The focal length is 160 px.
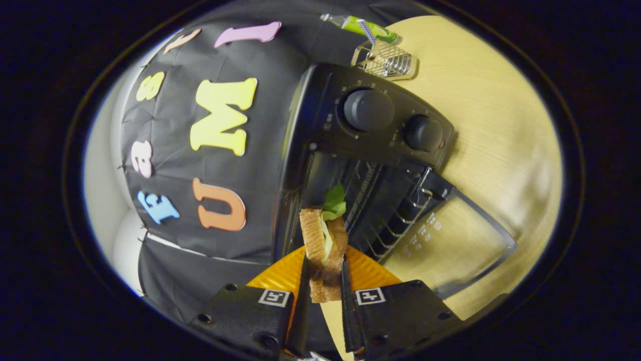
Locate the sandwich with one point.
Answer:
(324, 252)

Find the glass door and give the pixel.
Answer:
[450,241]

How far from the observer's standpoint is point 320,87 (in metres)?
0.095

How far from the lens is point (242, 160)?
584mm

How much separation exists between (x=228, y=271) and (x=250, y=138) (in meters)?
0.906

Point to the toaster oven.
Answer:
(360,165)

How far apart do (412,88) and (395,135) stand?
0.215 metres

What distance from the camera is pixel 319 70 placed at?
0.088 metres

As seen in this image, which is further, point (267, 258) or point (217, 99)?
point (267, 258)

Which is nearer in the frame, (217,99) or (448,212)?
(448,212)

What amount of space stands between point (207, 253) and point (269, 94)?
1.076 metres

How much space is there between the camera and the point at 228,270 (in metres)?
0.724

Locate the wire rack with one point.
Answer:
[395, 215]

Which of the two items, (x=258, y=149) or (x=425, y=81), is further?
(x=258, y=149)

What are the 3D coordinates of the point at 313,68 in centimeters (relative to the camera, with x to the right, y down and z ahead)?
(-0.8, -9.3, 8.6)

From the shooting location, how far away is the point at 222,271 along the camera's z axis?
27.42 inches

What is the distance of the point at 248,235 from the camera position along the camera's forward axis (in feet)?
2.364

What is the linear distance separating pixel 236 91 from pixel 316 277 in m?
0.695

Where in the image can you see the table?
(501, 125)

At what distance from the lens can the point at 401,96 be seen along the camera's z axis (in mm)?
109

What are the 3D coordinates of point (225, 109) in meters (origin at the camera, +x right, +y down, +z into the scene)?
(-0.395, -0.331, 0.480)

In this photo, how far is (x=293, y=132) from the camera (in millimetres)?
110
